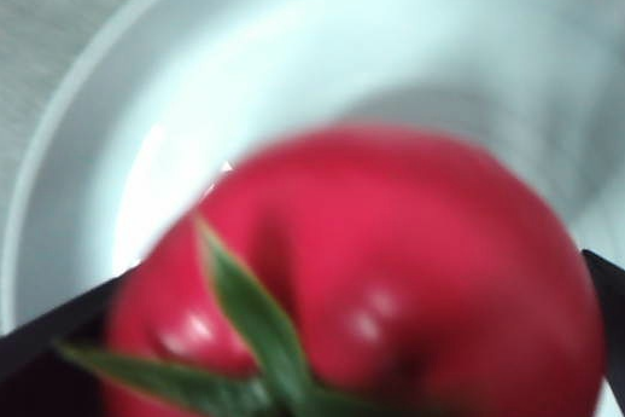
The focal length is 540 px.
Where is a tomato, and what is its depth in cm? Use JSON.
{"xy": [428, 282], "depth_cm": 6.9}
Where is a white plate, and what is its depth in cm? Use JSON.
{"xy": [503, 19], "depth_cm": 12.8}
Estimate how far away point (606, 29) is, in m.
0.124
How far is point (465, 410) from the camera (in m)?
0.066
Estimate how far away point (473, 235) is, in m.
0.073
